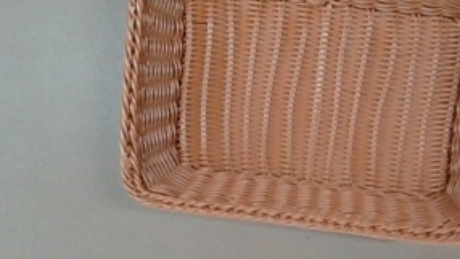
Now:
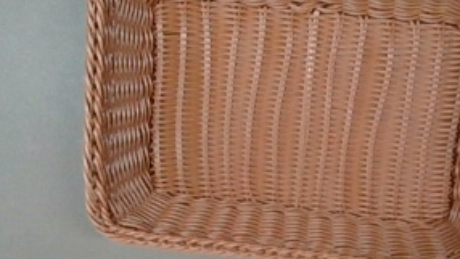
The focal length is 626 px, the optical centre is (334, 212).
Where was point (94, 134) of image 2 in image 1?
[130, 108]
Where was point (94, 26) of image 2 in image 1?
[133, 12]
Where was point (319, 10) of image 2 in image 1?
[331, 3]
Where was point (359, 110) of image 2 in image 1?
[366, 92]
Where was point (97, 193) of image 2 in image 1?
[131, 162]
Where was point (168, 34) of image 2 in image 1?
[196, 23]
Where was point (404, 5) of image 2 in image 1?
out of view
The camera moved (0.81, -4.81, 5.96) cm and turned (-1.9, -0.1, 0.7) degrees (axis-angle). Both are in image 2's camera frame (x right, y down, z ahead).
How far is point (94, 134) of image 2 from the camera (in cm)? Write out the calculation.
Match in image 1: (130, 108)
Lens distortion: small
Corrected for the turn = (130, 108) rotated by (1.9, 0.1, -0.7) degrees = (129, 89)
Shift in y = 89 - 134 = -45 px
Pixels from centre = 89 - 212 = -123 px
Depth = (focal length × move down - pixels from centre × move ahead) / shift = (626 × (-4.81) - (-123) × 5.96) / (-45) = (-3011.06 - (-733.08)) / (-45) = -2277.98 / (-45) = 50.6 cm
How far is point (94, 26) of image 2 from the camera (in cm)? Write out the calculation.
Match in image 1: (133, 12)
Lens distortion: small
Corrected for the turn = (133, 12) rotated by (1.9, 0.1, -0.7) degrees = (129, -9)
Shift in x = 129 - 94 = 35 px
Pixels from centre = 129 - 334 = -205 px
Depth = (focal length × move right - pixels from centre × move ahead) / shift = (626 × 0.81 - (-205) × 5.96) / 35 = (507.06 - (-1221.8)) / 35 = 1728.86 / 35 = 49.4 cm
